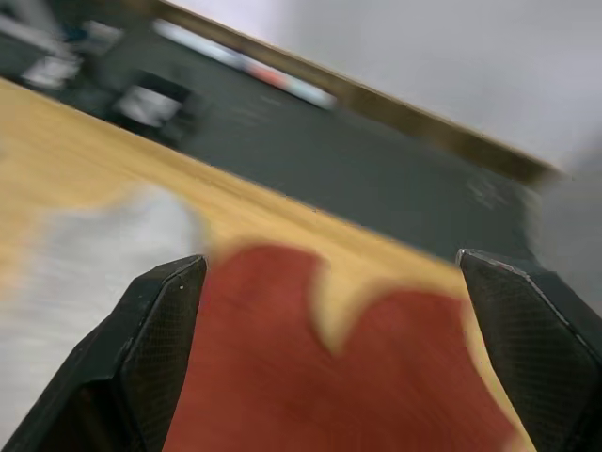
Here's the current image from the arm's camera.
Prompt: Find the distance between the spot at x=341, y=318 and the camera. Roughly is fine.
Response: 0.20 metres

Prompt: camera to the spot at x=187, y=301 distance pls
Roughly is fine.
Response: 0.09 metres

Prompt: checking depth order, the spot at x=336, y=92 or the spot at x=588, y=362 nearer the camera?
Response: the spot at x=588, y=362

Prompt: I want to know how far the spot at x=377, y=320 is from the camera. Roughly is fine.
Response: 0.19 metres

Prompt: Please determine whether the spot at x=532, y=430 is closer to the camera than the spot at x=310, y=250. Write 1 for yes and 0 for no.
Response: 1

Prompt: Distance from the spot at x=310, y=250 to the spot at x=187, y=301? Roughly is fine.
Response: 0.13 metres

